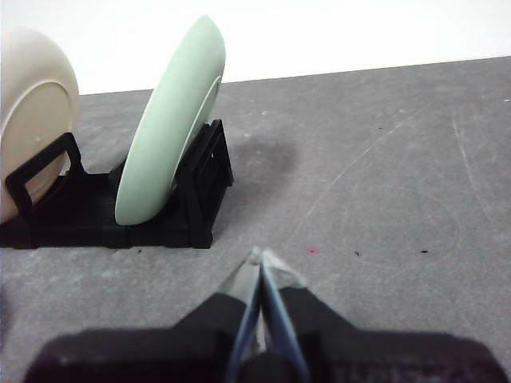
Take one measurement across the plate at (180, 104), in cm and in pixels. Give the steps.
Real size ≈ 17.8 cm
Edge pixels: (120, 223), (218, 29)
Size in pixels = √((218 - 120)² + (223 - 29)²) = 217 px
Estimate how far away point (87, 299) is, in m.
0.29
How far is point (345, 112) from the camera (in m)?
0.56
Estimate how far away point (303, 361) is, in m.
0.07
